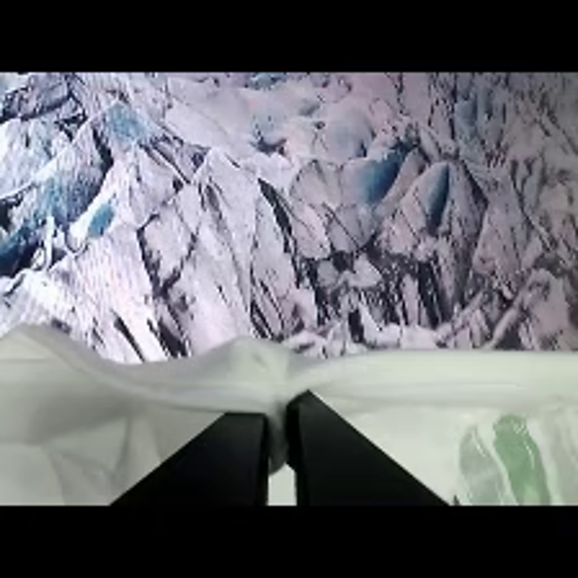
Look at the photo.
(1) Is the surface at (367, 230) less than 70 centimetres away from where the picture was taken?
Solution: Yes
